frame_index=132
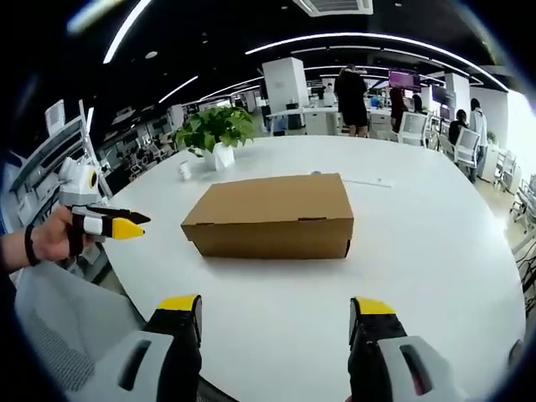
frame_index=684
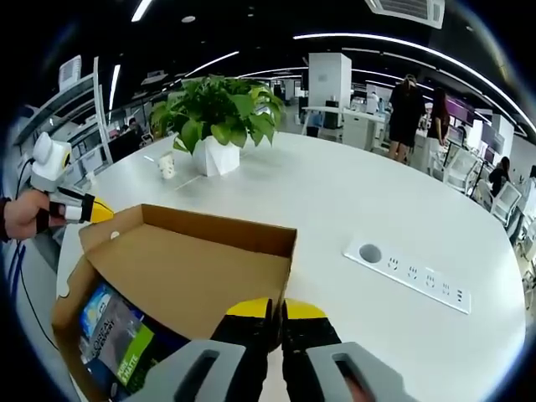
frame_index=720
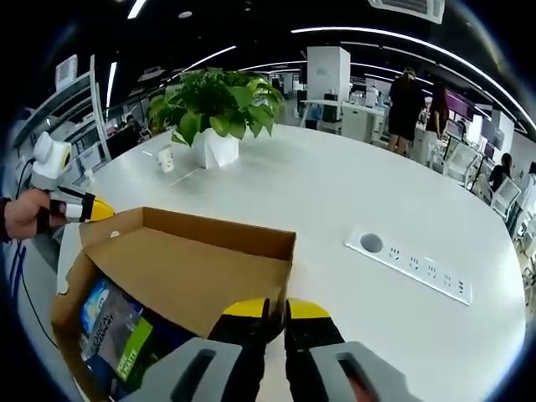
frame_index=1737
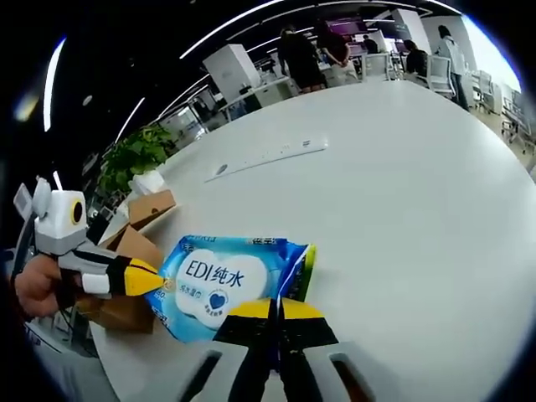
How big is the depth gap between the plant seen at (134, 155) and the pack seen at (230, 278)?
338 mm
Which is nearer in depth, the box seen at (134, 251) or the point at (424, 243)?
The point at (424, 243)
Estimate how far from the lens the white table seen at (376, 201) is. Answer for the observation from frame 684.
377 mm
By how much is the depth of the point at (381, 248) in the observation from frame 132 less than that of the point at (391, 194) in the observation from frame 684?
123 mm
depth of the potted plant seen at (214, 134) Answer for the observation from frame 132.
646 mm
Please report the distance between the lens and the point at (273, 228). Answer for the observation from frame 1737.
209 mm
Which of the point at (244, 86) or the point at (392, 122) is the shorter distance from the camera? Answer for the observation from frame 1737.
The point at (392, 122)
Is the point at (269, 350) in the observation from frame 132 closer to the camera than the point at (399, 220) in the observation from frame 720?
Yes
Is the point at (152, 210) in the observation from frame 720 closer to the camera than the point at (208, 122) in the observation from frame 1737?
Yes
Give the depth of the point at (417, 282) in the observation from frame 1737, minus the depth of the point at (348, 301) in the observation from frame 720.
-92 mm
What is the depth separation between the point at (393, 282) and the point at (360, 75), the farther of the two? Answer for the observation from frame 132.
1554 mm
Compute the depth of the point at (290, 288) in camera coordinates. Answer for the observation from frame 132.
258 mm
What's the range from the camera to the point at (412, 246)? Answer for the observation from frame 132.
262 mm
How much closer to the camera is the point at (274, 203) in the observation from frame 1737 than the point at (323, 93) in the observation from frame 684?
3850 mm
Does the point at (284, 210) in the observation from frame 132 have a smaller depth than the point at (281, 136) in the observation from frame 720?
Yes
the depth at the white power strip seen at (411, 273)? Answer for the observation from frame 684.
217 mm
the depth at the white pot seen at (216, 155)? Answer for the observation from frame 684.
450 mm
